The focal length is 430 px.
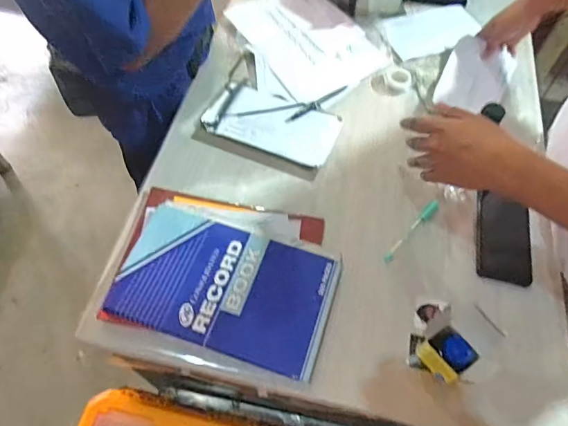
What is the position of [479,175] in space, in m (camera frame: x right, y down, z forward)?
(0.221, -0.043, 0.486)

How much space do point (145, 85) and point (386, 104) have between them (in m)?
0.432

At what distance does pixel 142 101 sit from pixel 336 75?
1.184ft

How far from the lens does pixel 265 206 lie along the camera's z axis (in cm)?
67.6

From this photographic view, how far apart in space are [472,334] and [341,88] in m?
0.482

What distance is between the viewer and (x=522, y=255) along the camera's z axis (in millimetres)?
647

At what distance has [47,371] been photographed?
1.292 meters

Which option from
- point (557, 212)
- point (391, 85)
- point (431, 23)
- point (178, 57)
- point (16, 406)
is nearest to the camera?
point (557, 212)

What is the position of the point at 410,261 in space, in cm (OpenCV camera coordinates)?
(18.9, 7.3, 64.4)

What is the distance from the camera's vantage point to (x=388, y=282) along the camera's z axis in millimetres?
624

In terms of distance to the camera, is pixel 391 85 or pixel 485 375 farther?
pixel 391 85

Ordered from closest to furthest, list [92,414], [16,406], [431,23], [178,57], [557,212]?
[557,212]
[92,414]
[178,57]
[431,23]
[16,406]

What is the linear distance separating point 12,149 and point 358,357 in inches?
65.12

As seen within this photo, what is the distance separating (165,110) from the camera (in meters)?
0.782

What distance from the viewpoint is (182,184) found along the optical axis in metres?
0.689

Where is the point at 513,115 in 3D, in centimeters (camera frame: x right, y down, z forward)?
(43.9, -18.7, 82.4)

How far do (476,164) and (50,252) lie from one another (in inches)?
54.41

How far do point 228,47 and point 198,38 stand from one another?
8.8 cm

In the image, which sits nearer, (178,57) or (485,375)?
(485,375)

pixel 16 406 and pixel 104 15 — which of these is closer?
pixel 104 15

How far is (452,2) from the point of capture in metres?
0.942

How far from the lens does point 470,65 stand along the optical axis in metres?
0.828

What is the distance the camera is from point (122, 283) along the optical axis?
0.566m
